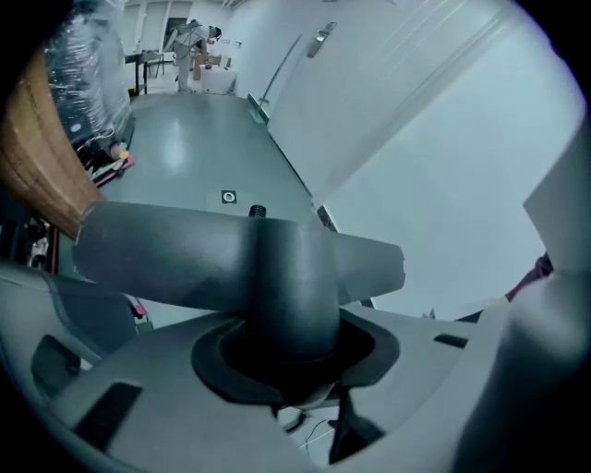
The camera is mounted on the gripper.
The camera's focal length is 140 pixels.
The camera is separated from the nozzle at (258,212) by 363 millimetres.
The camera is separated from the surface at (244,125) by 1227 millimetres.
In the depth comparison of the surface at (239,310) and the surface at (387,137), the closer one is the surface at (239,310).
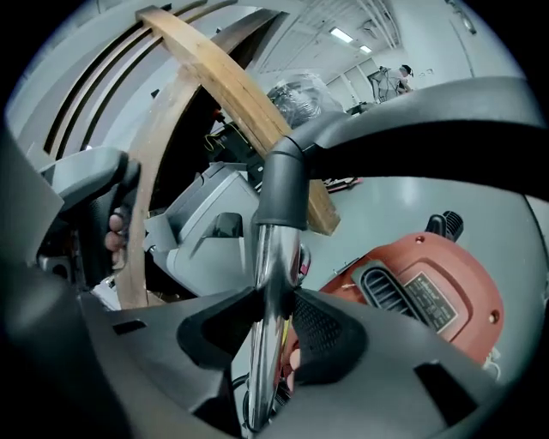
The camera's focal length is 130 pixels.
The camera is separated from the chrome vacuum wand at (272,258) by 97 millimetres.
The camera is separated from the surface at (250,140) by 604 millimetres.
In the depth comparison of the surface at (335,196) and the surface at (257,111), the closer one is the surface at (257,111).
